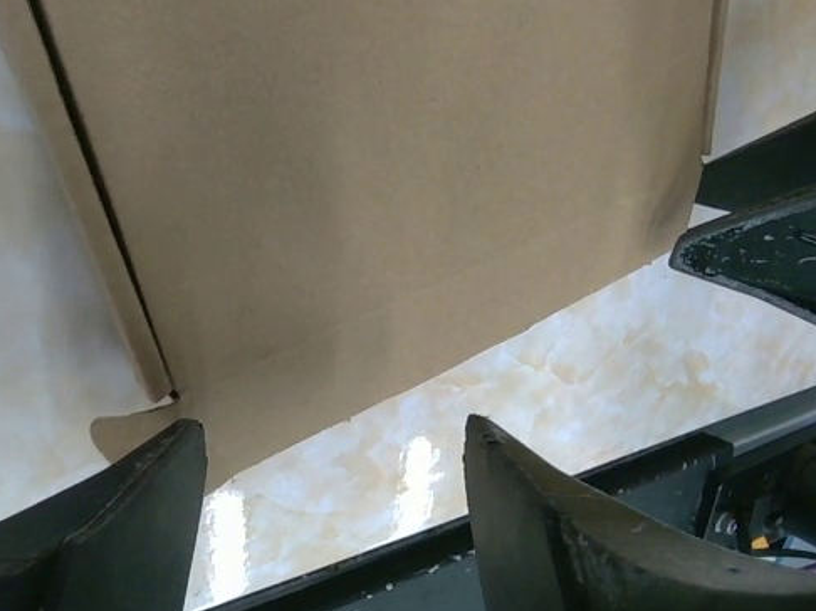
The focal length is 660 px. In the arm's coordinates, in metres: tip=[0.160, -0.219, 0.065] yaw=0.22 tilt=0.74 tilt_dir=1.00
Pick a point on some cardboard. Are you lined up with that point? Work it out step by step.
Cardboard: pixel (358, 148)
Where the gripper would land, going straight down: (278, 393)
Gap right in the picture ≈ 0.024 m
Gap up in the picture ≈ 0.060 m
Picture right, in the arm's axes = (cos(yaw), sin(yaw)) = (cos(0.22), sin(0.22)) = (0.976, 0.218)
Picture up, in the arm's axes = (-sin(yaw), cos(yaw)) = (-0.218, 0.976)
Move = gap right · picture right + gap up · picture up = 0.024 · (0.976, 0.218) + 0.060 · (-0.218, 0.976) = (0.010, 0.064) m
Goal = tip + move = (0.160, -0.219) + (0.010, 0.064) = (0.170, -0.155) m
Distance to move = √(0.010² + 0.064²) = 0.065 m
Lined up (within 0.02 m)? 0.065 ≥ 0.02, so no
